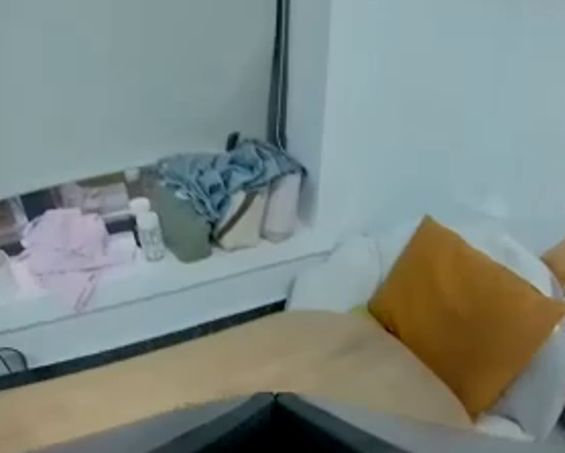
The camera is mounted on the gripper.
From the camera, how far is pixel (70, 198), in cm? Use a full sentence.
Looking through the camera, pixel (70, 198) is about 99.8 cm away.
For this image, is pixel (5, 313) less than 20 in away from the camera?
no
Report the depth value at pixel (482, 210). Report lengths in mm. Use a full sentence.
The distance from the camera to pixel (482, 210) is 1391 mm.
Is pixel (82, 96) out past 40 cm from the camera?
yes
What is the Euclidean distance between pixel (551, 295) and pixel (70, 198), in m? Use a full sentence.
The vector from pixel (551, 295) to pixel (70, 198) has a length of 1.514 m.
